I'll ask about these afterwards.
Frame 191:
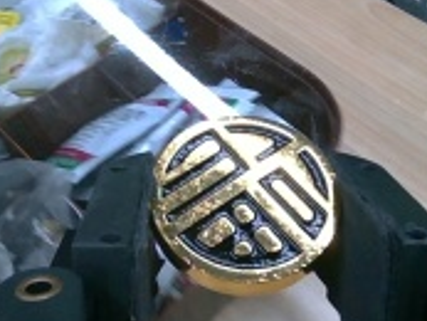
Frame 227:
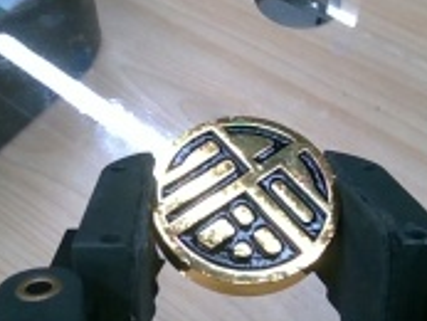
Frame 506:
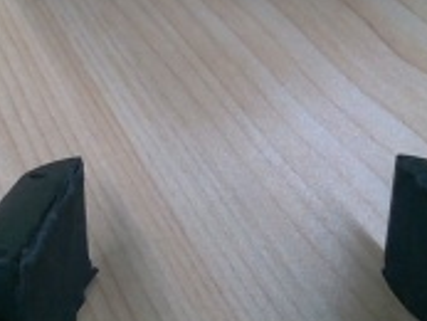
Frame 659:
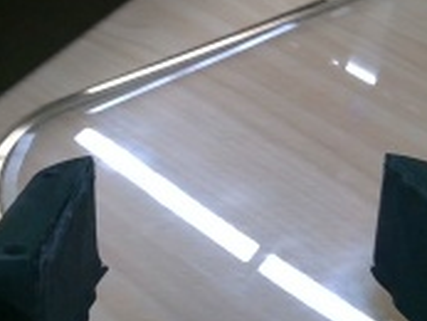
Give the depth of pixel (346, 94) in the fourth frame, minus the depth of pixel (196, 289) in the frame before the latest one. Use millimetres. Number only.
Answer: 119
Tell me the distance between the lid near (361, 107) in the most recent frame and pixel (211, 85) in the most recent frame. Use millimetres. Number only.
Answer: 62
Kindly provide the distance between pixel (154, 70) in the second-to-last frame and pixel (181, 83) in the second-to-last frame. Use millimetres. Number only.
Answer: 8
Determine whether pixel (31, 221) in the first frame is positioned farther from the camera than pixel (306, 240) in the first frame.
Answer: Yes
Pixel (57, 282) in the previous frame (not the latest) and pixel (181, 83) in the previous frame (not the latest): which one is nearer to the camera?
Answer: pixel (57, 282) in the previous frame (not the latest)
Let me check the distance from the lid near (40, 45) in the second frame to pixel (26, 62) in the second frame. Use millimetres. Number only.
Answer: 11
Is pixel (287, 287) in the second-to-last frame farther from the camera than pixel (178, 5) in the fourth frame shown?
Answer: No
